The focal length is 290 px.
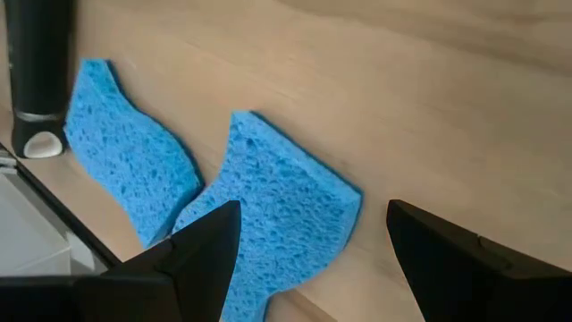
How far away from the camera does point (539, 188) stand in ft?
0.29

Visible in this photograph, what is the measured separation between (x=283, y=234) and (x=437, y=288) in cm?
6.3

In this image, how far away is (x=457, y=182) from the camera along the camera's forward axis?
9.9 centimetres

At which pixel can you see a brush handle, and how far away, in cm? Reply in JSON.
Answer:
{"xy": [40, 72], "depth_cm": 19.1}

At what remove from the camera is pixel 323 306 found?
0.14 meters

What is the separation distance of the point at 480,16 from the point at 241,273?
141 mm

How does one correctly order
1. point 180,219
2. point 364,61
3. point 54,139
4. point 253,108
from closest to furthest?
point 364,61 → point 253,108 → point 180,219 → point 54,139

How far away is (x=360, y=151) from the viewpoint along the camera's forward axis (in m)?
0.11

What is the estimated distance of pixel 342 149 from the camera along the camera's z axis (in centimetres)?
11.8

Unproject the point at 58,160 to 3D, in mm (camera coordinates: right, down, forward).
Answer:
(-203, -1, 252)

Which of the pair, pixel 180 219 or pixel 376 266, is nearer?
pixel 376 266

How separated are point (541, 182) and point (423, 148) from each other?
0.04 m

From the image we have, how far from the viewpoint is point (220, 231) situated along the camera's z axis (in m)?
0.08

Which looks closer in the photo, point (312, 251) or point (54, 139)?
point (312, 251)

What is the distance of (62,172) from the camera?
25.4cm

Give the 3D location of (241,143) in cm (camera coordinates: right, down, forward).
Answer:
(-2.0, -0.8, 12.3)

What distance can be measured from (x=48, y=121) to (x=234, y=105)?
0.548 feet

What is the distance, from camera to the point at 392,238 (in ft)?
0.33
